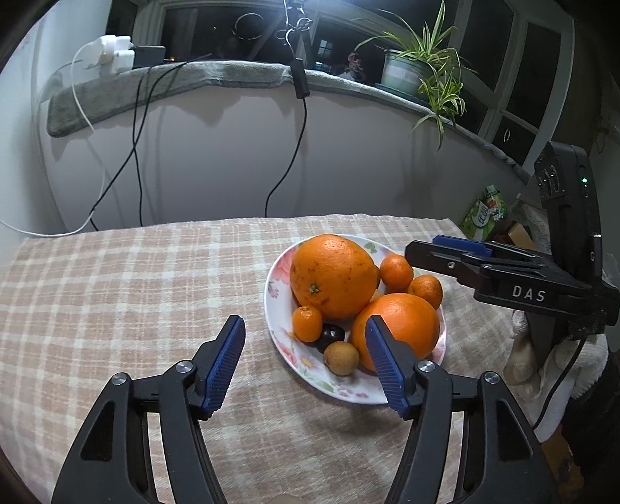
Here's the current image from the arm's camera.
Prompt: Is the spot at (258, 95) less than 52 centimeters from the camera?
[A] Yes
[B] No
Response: [A]

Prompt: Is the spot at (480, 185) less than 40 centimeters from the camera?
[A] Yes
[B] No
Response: [B]

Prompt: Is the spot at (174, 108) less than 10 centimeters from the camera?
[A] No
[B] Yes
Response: [A]

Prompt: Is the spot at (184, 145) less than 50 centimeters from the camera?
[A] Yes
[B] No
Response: [A]

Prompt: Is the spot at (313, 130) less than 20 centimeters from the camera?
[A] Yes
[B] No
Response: [B]

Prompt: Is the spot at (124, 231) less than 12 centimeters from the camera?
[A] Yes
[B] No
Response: [B]

